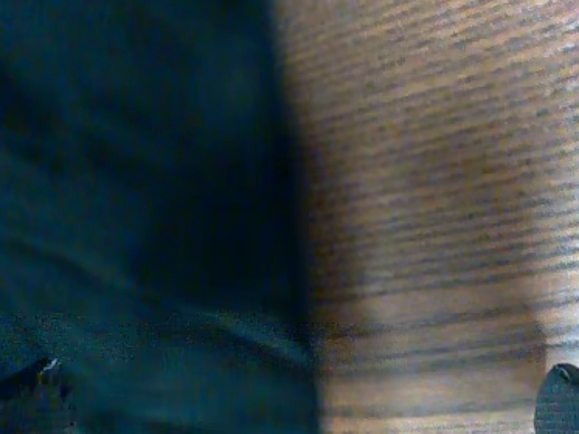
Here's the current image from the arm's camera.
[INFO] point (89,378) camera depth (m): 0.144
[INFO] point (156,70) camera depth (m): 0.116
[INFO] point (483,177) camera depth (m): 0.097
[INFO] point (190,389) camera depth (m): 0.132
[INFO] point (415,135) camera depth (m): 0.100
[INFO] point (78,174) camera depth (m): 0.130
